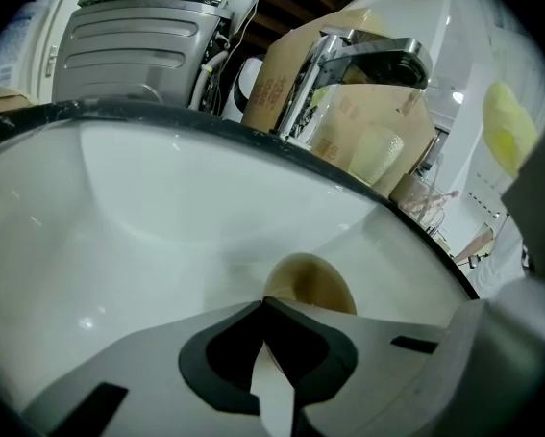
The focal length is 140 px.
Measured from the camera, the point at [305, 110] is 5.8 inches away.
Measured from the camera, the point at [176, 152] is 3.6 inches away.
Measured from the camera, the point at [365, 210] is 8.8 inches away.
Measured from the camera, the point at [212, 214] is 5.2 inches away.
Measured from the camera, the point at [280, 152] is 4.6 inches away.
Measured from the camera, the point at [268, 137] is 4.1 inches away.
